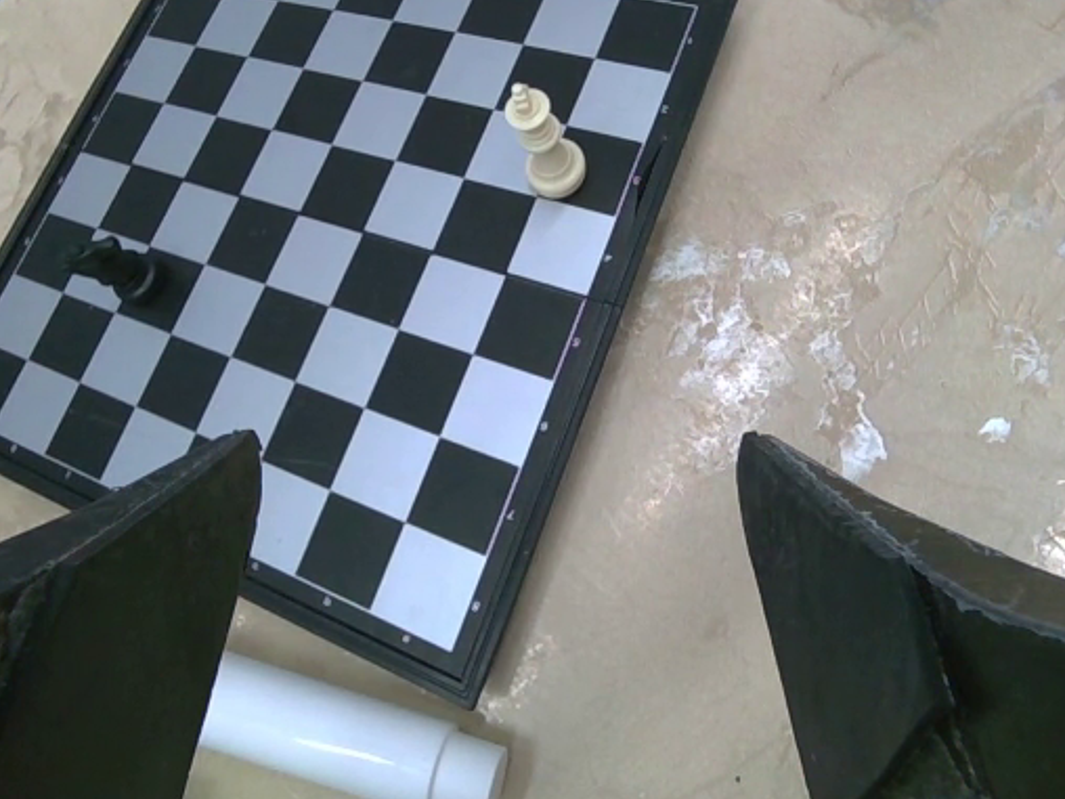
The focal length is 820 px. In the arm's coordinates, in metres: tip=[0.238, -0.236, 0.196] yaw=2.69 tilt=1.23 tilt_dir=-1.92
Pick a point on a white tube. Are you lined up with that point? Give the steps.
White tube: pixel (351, 737)
Going straight down, the gripper lands at: (643, 546)
Error right in the image ≈ -0.103 m
Error up in the image ≈ -0.065 m
Image right, in the arm's axes = (cos(yaw), sin(yaw)) = (cos(2.69), sin(2.69)) = (-0.900, 0.436)
Image up, in the arm's axes = (-sin(yaw), cos(yaw)) = (-0.436, -0.900)
Move = error right * image right + error up * image up = -0.103 * (-0.900, 0.436) + (-0.065) * (-0.436, -0.900) = (0.121, 0.014) m
Goal = tip + move = (0.238, -0.236) + (0.121, 0.014) = (0.359, -0.222) m
Length of the move = sqrt(0.121^2 + 0.014^2) = 0.122 m
Lined up (within 0.02 m)? 0.122 >= 0.02, so no
